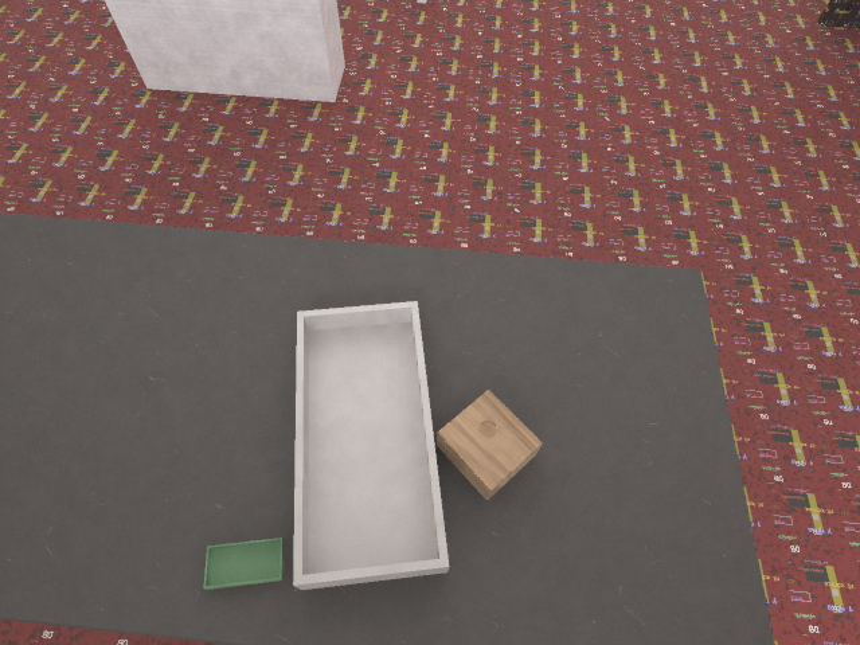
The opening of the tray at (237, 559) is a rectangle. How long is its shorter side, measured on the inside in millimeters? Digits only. 37
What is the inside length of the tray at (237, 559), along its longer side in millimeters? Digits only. 75
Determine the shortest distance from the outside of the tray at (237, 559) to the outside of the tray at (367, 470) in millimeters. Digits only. 19
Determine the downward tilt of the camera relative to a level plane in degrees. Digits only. 59
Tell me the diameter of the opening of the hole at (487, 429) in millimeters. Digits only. 21
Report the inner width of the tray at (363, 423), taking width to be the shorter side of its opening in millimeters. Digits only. 137
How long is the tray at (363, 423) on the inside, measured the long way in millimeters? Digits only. 301
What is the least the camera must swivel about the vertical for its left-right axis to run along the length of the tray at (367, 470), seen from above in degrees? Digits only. 84
